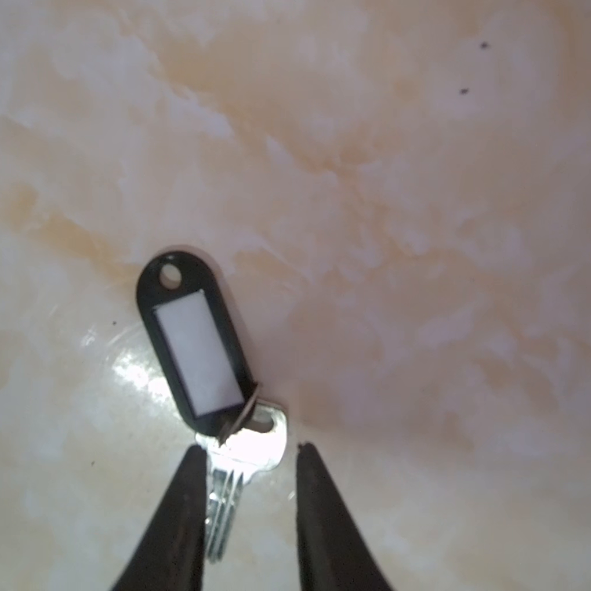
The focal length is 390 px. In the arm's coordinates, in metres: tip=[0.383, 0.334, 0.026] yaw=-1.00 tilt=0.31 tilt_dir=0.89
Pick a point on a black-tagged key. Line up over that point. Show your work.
Black-tagged key: at (247, 454)
Spot straight below the gripper: (249, 433)
Error right in the picture: about -0.001 m
Error up in the picture: about -0.007 m
Picture right, in the arm's axes = (cos(yaw), sin(yaw)) = (cos(-1.00), sin(-1.00)) = (0.540, -0.841)
Picture up, in the arm's axes = (-sin(yaw), cos(yaw)) = (0.841, 0.540)
Move = error right * picture right + error up * picture up = -0.001 * (0.540, -0.841) + (-0.007) * (0.841, 0.540) = (-0.006, -0.003) m
Target = tip + move = (0.383, 0.334) + (-0.006, -0.003) = (0.377, 0.331) m
Length of the move = sqrt((-0.006)^2 + (-0.003)^2) = 0.007 m
Lined up before the move (within 0.02 m)? 0.007 < 0.02, so yes
